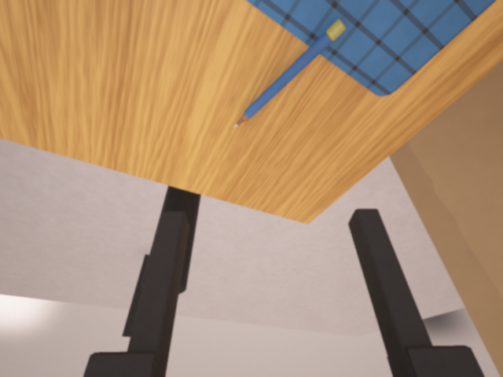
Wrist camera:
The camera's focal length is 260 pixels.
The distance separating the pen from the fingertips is 0.129 m.
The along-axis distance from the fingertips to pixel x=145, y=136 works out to 0.136 m.
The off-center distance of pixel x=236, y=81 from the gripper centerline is 0.020 m left.
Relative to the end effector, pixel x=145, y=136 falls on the left.
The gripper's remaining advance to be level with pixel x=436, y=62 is 0.133 m.
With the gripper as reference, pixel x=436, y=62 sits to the right.
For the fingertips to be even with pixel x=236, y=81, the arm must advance 0.135 m.
